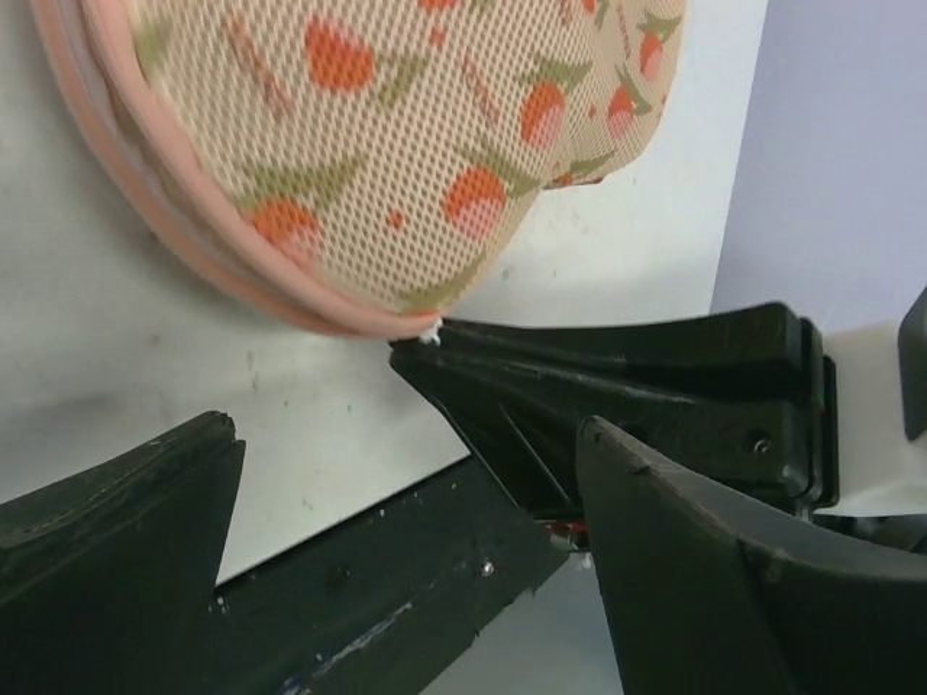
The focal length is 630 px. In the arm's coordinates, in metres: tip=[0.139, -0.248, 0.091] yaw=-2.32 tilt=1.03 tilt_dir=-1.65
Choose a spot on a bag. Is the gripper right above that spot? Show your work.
Bag: pixel (332, 138)
Spot straight below the gripper: (199, 356)
Error right in the picture: about 0.012 m
Error up in the picture: about 0.066 m
Picture right, in the arm's axes = (cos(yaw), sin(yaw)) = (cos(-2.32), sin(-2.32)) = (-0.681, -0.732)
Picture up, in the arm's axes = (-sin(yaw), cos(yaw)) = (0.732, -0.681)
Move = error right * picture right + error up * picture up = 0.012 * (-0.681, -0.732) + 0.066 * (0.732, -0.681) = (0.040, -0.054) m
Target = tip + move = (0.139, -0.248) + (0.040, -0.054) = (0.179, -0.302) m
Distance to move = sqrt(0.040^2 + (-0.054)^2) = 0.067 m
Lined up (within 0.02 m)? 0.067 >= 0.02, so no
